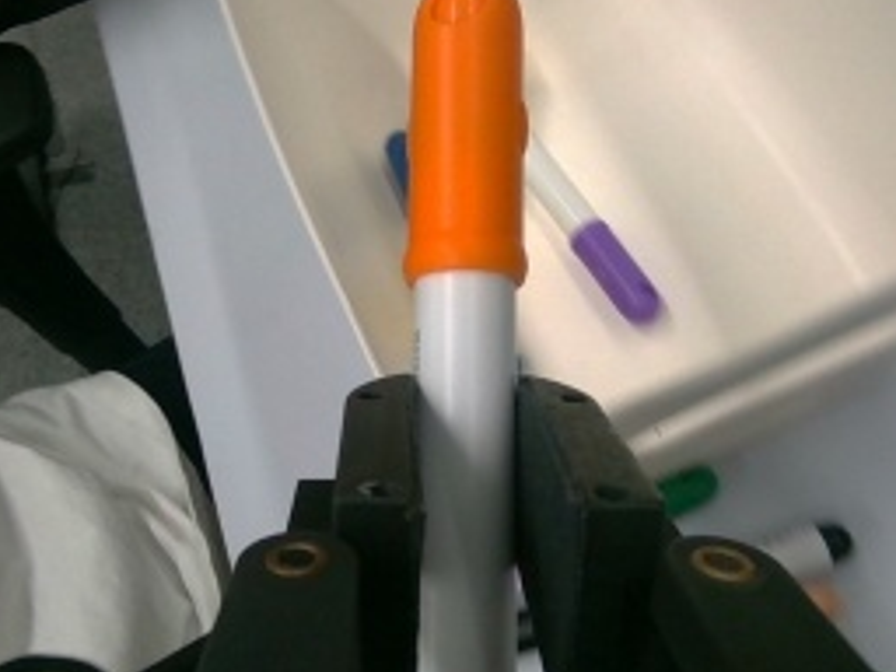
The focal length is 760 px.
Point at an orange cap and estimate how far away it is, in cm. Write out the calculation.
Pixel: (463, 134)
Edges: (410, 126), (525, 129)
Size in the image = sqrt((525 - 410)**2 + (129 - 126)**2) = 115 px
Physical size ~ 1.6 cm
Depth = focal length * physical size / size in the image = 760 * 1.6 / 115 = 10.6 cm
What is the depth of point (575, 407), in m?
0.10
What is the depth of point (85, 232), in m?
1.37
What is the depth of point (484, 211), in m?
0.10
